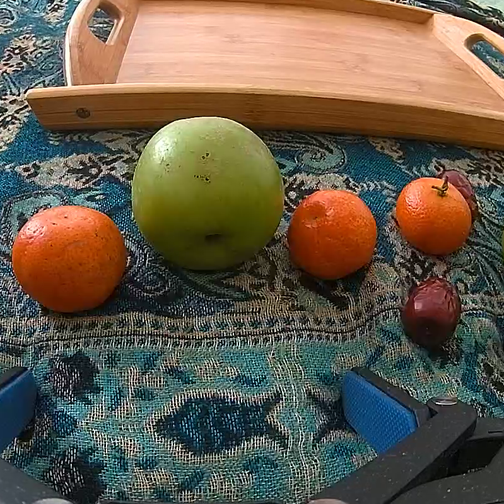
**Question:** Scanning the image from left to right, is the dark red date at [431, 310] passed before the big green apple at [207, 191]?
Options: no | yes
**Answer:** no

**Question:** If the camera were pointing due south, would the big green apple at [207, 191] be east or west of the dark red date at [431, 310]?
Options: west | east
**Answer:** east

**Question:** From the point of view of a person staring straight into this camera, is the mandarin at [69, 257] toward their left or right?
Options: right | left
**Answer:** right

